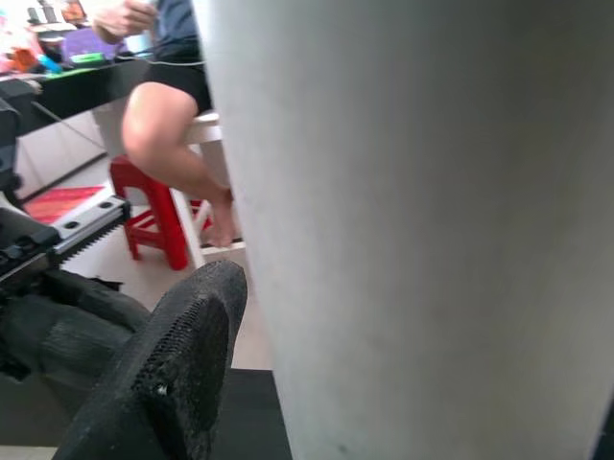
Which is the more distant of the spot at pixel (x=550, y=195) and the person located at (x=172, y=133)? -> The person located at (x=172, y=133)
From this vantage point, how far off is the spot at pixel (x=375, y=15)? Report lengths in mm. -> Approximately 41 millimeters
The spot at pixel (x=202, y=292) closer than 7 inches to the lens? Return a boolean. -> True
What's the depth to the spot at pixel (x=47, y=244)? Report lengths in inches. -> Approximately 6.2 inches
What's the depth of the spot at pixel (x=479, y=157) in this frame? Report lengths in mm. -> Approximately 45 millimeters
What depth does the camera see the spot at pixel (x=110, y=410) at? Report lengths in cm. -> Approximately 5.7 centimeters
